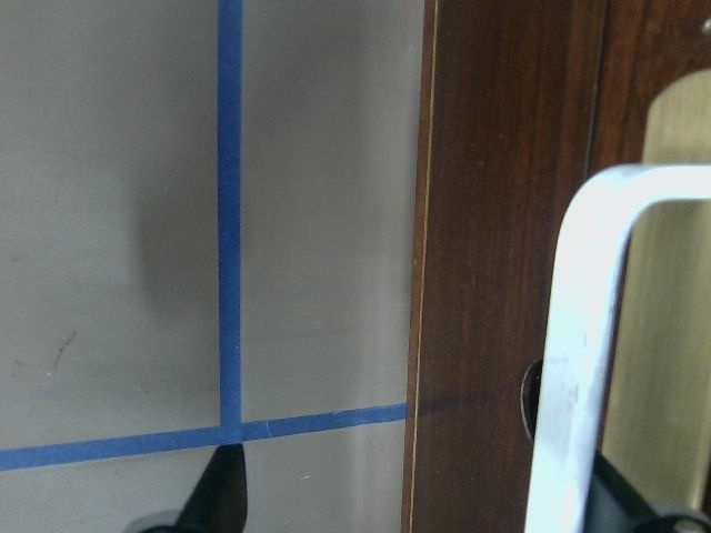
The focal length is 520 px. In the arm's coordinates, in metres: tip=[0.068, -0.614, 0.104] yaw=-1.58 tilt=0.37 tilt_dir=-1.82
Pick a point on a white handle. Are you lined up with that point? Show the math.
White handle: pixel (603, 211)
Where the gripper would land: (309, 344)
Gap right in the image ≈ 0.026 m
Gap up in the image ≈ 0.077 m
Image right, in the arm's axes = (cos(yaw), sin(yaw)) = (cos(-1.58), sin(-1.58)) = (-0.009, -1.000)
Image up, in the arm's axes = (-sin(yaw), cos(yaw)) = (1.000, -0.009)
Move = gap right · image right + gap up · image up = 0.026 · (-0.009, -1.000) + 0.077 · (1.000, -0.009) = (0.077, -0.027) m
Goal = tip + move = (0.068, -0.614) + (0.077, -0.027) = (0.145, -0.641) m
Length of the move = √(0.077² + (-0.027)²) = 0.082 m
Lined up (within 0.02 m)? 0.082 ≥ 0.02, so no
